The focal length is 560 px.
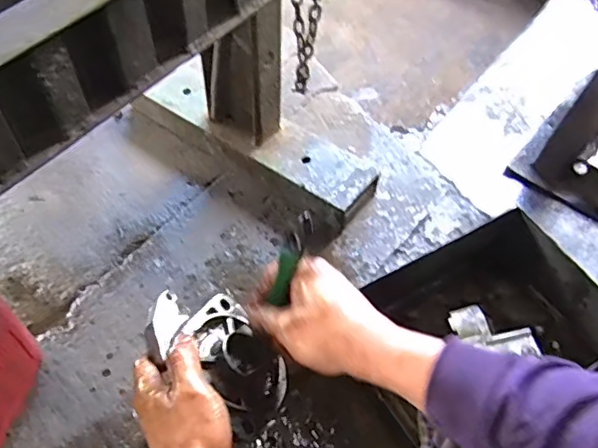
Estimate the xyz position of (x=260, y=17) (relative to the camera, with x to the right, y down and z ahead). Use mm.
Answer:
(-62, -322, 897)

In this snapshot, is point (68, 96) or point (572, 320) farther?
point (572, 320)

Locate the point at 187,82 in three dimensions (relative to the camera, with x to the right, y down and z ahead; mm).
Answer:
(-241, -302, 1211)

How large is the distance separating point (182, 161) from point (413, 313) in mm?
566

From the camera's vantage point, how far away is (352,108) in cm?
128.4

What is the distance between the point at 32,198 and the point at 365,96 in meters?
1.764

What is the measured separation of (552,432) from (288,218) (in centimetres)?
77.7

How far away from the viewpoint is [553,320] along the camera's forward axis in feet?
3.064

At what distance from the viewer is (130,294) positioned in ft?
3.140

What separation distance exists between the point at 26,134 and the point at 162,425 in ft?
1.099

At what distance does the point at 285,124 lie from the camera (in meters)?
1.132

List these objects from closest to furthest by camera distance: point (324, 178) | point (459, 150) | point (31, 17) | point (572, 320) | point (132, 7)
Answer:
point (31, 17) < point (132, 7) < point (572, 320) < point (324, 178) < point (459, 150)

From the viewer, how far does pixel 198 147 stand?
117.7cm

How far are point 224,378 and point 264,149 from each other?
2.232 feet

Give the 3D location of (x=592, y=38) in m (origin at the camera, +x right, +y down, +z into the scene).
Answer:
(0.772, -0.486, 1.546)

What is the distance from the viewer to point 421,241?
1.050 metres

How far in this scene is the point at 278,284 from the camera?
46.0 centimetres

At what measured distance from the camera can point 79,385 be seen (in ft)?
2.801

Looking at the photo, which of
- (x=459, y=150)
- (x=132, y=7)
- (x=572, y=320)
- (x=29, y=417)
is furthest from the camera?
(x=459, y=150)

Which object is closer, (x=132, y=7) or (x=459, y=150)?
(x=132, y=7)

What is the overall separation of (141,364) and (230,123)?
735mm

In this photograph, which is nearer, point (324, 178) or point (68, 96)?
point (68, 96)

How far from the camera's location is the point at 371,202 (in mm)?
1105
